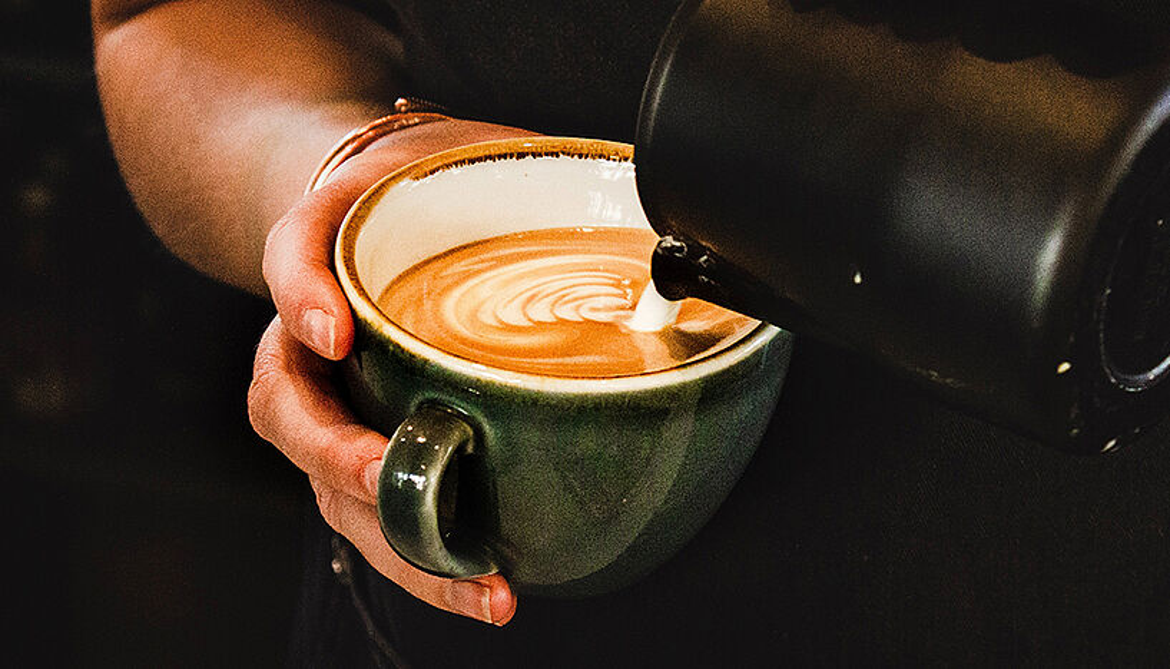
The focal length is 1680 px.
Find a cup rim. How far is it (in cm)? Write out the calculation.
Pixel: (480, 368)
Opposite edges: (351, 209), (725, 368)
Span in pixels = √((725 − 351)² + (368 − 209)²) = 406 px
True span ≈ 9.0 cm
Distance from the camera = focal length × true span / span in pixels = 1680 × 9.0 / 406 = 37.2 cm
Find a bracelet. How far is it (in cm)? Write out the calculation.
Pixel: (375, 132)
Opposite edges: (305, 186), (430, 102)
Span in pixels = √((430 − 305)² + (186 − 102)²) = 151 px
True span ≈ 4.5 cm
Distance from the camera = focal length × true span / span in pixels = 1680 × 4.5 / 151 = 50.1 cm
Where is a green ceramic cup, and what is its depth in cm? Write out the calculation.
Pixel: (537, 430)
Opposite edges: (404, 168), (645, 572)
Span in pixels = √((645 − 404)² + (572 − 168)²) = 470 px
True span ≈ 10.0 cm
Distance from the camera = focal length × true span / span in pixels = 1680 × 10.0 / 470 = 35.7 cm
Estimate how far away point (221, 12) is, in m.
0.621
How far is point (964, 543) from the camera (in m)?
0.447
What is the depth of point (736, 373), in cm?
35.3
